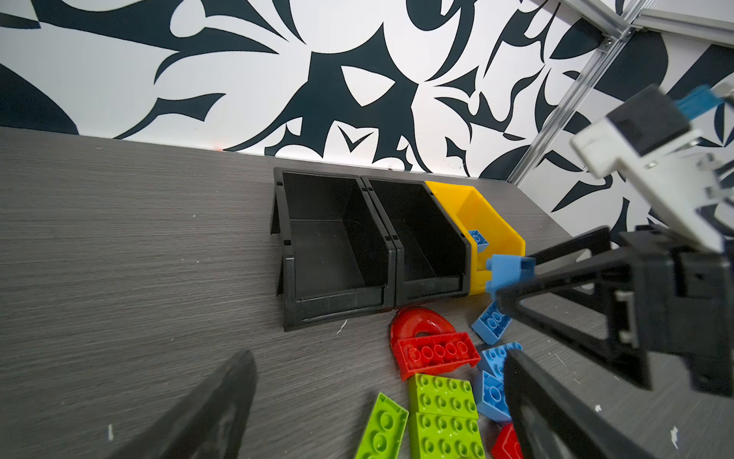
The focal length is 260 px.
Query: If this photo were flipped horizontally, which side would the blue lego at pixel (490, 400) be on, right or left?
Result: left
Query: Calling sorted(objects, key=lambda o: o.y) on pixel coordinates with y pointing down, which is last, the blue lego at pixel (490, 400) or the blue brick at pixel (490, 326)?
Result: the blue lego
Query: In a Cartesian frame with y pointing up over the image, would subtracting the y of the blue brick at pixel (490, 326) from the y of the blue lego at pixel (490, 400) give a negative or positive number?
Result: negative
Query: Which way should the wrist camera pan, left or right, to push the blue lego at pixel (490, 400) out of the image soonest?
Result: left
